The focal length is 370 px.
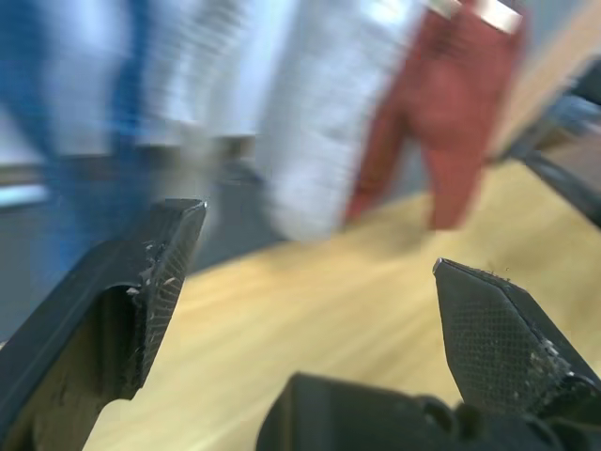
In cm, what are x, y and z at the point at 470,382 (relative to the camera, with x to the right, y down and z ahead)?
(3.7, 3.5, 8.2)

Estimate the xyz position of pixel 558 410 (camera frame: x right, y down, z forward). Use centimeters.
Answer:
(4.3, 3.1, 6.1)

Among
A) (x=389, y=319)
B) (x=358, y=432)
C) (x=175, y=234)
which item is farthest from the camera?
(x=389, y=319)

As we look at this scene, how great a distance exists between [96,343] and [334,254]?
0.255 metres

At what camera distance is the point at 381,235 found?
1.084 ft

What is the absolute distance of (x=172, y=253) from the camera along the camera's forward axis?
7.0 centimetres

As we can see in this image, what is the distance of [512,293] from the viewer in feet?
0.245

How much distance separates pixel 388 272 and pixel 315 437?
267 mm

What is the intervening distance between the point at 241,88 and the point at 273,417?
0.598 ft

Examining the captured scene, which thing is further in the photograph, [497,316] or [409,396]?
[497,316]

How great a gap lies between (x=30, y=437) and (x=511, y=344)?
3.21 inches

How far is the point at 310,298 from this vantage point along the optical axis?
275 mm

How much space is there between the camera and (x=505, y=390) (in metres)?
0.071

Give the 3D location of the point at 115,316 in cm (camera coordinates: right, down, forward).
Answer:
(-3.2, 1.5, 6.1)

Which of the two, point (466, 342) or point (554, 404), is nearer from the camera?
point (554, 404)

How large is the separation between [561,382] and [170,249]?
0.237ft

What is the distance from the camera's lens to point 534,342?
0.066 m

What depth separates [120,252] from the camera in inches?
2.56

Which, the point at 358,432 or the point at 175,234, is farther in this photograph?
the point at 175,234

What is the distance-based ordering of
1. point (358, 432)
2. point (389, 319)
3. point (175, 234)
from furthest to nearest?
point (389, 319), point (175, 234), point (358, 432)

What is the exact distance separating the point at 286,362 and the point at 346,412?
0.686 feet

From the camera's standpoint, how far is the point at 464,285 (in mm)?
88

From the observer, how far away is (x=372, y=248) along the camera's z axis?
1.042ft
